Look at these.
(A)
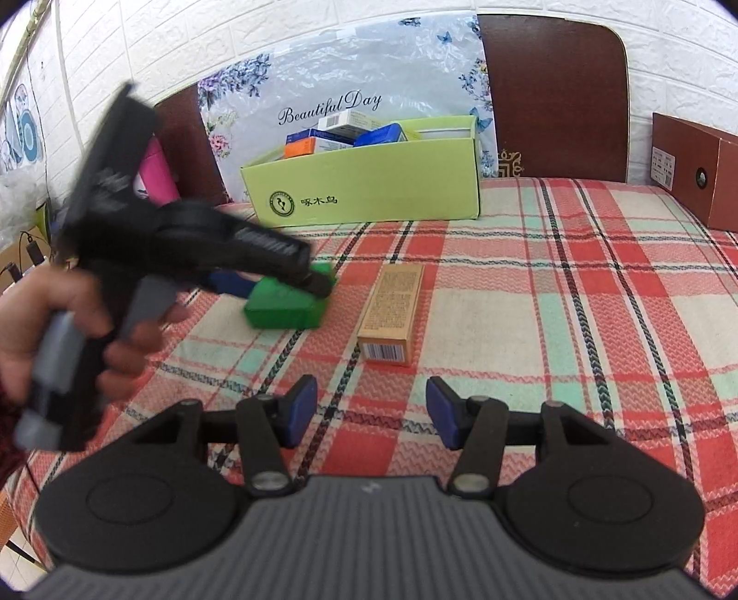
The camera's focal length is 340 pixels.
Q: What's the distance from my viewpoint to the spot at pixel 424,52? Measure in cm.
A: Approximately 36.9 centimetres.
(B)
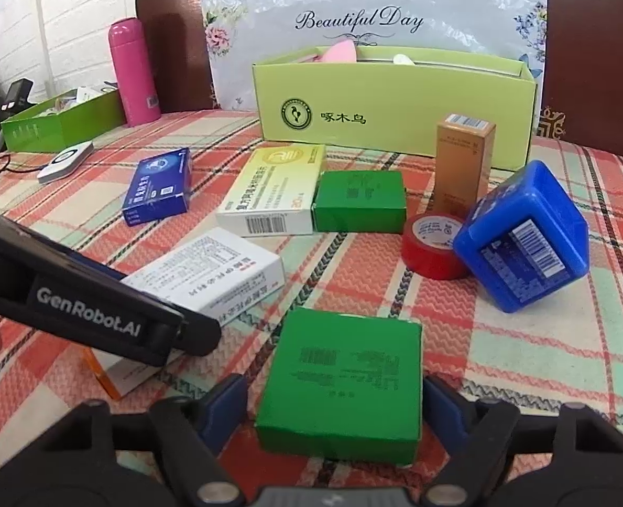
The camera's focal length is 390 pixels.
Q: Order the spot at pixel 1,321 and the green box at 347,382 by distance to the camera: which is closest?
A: The green box at 347,382.
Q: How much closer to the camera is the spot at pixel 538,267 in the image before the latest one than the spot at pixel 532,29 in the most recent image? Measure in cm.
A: 9.3 centimetres.
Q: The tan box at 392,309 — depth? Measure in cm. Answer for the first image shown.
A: Approximately 21.0 centimetres.
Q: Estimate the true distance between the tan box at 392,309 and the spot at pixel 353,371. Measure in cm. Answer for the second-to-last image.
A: Approximately 4.5 centimetres.
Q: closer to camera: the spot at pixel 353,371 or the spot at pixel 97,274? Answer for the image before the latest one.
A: The spot at pixel 97,274.
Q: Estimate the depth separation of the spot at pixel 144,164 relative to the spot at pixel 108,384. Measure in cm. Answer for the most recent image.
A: Approximately 21.0 centimetres.
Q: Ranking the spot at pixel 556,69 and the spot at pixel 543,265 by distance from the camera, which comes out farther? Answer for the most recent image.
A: The spot at pixel 556,69.
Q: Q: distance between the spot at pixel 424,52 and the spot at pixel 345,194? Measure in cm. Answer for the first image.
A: Approximately 23.8 centimetres.
